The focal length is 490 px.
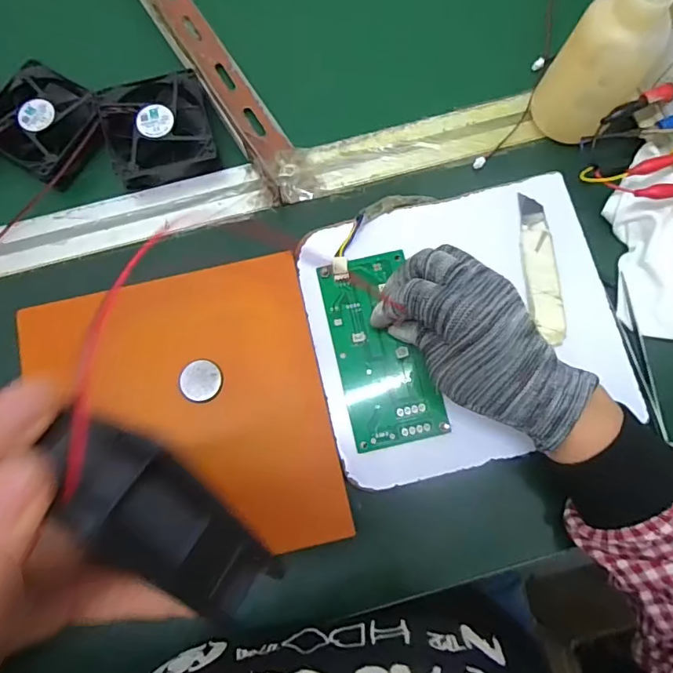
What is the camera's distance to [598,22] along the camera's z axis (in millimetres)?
318

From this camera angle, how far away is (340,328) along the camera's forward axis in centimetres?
34.6

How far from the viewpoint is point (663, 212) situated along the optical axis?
349 mm

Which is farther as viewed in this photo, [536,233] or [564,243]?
[564,243]

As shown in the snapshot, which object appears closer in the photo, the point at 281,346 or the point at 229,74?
the point at 281,346

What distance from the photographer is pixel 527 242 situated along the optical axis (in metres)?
0.354

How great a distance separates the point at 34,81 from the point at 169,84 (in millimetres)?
109

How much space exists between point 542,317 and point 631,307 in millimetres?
75

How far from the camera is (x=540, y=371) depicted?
0.280 metres

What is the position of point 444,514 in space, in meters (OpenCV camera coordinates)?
(0.080, 0.131, 0.360)

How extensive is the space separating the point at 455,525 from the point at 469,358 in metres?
0.153

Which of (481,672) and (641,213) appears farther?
(641,213)

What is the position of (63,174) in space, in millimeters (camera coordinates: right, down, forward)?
(-215, -128, 383)

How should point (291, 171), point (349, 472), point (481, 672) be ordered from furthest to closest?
point (291, 171)
point (349, 472)
point (481, 672)

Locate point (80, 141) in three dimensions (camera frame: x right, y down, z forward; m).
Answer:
(-0.204, -0.155, 0.388)

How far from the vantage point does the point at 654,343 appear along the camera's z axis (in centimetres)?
36.0

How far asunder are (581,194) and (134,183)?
0.345 meters

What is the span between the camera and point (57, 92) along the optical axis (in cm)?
39.7

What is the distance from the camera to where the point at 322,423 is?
33.3 centimetres

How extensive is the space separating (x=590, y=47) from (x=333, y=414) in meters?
0.303

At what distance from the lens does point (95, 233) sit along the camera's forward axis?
386mm

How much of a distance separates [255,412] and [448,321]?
0.472 ft

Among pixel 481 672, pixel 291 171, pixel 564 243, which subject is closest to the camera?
pixel 481 672
